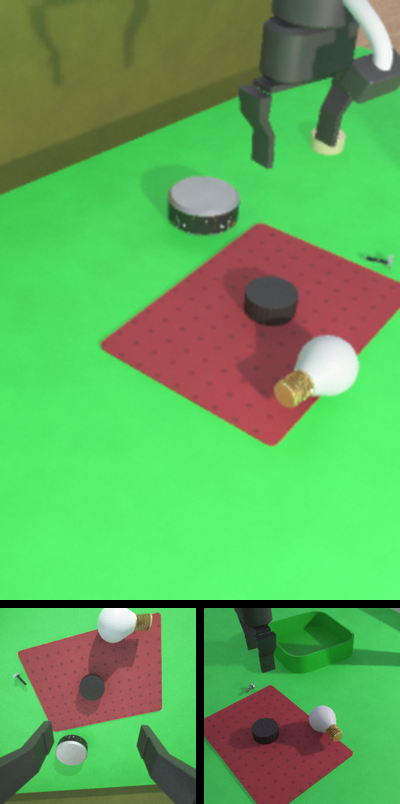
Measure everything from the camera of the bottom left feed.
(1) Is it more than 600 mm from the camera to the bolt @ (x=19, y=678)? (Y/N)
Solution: N
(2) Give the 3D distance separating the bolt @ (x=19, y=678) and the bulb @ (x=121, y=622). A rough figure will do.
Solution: About 226 mm.
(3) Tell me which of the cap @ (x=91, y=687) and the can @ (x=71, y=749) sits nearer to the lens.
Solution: I'd say the cap.
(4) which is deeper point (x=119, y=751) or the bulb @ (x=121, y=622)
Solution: Point (x=119, y=751) is the more distant one.
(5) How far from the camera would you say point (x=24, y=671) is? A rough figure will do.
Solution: 265 mm.
